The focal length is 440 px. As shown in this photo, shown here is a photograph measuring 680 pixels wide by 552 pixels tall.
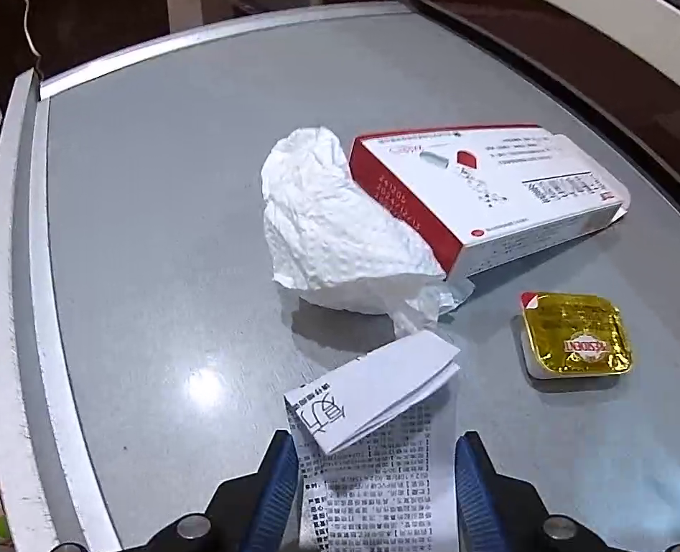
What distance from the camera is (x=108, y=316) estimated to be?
15.9 cm

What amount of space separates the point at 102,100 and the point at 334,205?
24.3 centimetres

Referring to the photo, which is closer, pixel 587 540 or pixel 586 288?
pixel 587 540

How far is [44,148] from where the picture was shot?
231 mm

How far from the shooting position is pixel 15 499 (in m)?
0.10

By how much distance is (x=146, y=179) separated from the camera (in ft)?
0.69

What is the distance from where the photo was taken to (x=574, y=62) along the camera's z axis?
25.9cm

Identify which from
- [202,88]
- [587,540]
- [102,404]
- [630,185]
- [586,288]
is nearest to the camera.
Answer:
[587,540]

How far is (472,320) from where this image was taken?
16.6cm

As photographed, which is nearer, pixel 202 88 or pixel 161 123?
pixel 161 123

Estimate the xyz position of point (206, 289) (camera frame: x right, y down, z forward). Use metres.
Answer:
(-0.053, 0.004, 0.169)

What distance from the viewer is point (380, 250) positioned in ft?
0.41

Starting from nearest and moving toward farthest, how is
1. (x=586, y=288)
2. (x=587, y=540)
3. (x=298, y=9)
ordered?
1. (x=587, y=540)
2. (x=586, y=288)
3. (x=298, y=9)

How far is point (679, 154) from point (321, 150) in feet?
0.76

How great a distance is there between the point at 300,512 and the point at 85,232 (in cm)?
16.0

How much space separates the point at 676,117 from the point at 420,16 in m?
0.28

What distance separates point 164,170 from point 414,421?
17.9 cm

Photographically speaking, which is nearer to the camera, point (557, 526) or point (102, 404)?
point (557, 526)

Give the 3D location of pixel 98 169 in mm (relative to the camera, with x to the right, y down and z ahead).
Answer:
(-135, -64, 217)

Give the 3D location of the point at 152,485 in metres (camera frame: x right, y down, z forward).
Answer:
(-0.062, 0.064, 0.121)

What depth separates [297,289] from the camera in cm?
13.7

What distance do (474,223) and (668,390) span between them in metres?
0.12

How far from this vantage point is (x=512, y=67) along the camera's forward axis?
0.33 m
